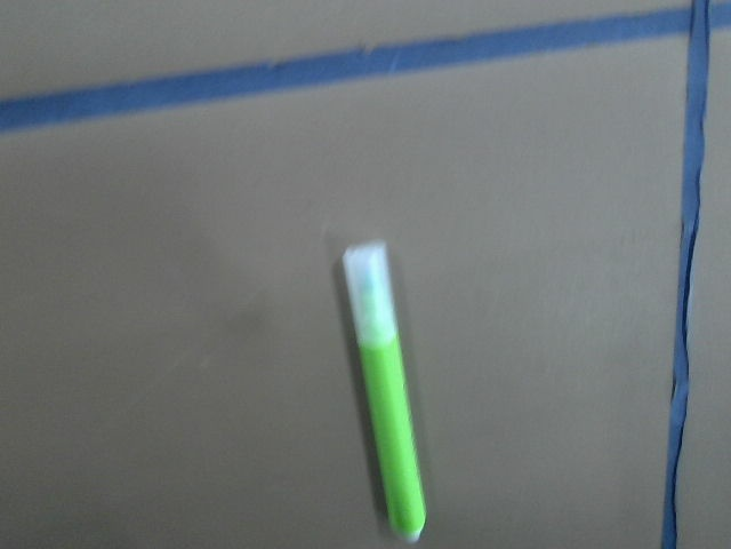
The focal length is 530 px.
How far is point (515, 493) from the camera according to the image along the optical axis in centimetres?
26.1

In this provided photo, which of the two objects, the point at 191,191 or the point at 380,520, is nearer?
the point at 191,191

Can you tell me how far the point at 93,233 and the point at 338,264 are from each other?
0.297 ft

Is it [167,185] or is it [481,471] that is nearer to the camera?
[167,185]

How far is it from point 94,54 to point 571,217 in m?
0.190

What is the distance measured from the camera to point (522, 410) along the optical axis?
9.77 inches

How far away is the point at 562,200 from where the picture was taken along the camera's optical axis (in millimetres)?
222

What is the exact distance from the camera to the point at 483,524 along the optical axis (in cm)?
26.3

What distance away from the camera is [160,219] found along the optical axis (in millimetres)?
194

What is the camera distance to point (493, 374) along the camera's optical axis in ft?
0.786

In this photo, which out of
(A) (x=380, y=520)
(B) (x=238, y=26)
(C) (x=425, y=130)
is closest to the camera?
(B) (x=238, y=26)

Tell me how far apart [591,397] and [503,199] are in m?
0.109

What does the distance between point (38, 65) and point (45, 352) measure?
102mm

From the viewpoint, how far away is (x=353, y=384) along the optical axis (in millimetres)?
228

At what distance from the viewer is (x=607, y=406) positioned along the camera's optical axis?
25.7cm

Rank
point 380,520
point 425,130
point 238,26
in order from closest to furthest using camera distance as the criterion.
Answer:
point 238,26 → point 425,130 → point 380,520

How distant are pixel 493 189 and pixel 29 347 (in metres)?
0.189

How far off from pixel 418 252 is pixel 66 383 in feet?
0.482

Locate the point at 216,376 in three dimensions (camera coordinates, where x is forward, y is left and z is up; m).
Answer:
(0.215, 0.061, -0.040)

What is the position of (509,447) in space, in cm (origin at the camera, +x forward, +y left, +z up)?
(25.3, -6.8, -8.1)

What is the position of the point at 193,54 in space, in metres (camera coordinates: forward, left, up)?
(0.181, 0.059, 0.076)

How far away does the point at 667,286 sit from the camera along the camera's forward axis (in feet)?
0.800

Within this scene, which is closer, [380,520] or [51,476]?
[51,476]
